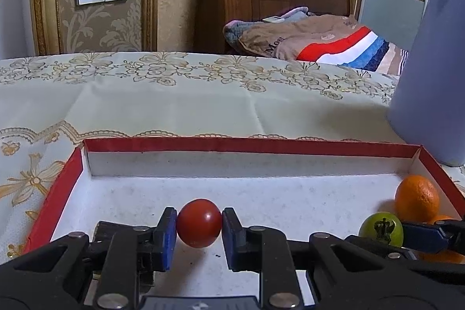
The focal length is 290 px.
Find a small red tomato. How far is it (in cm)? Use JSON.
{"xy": [198, 222], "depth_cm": 13.7}
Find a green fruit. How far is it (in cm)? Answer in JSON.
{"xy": [383, 227], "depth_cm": 15.7}
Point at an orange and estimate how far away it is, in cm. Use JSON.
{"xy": [416, 201], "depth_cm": 18.4}
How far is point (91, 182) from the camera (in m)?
0.217
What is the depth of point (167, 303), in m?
0.060
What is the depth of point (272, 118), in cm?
32.8
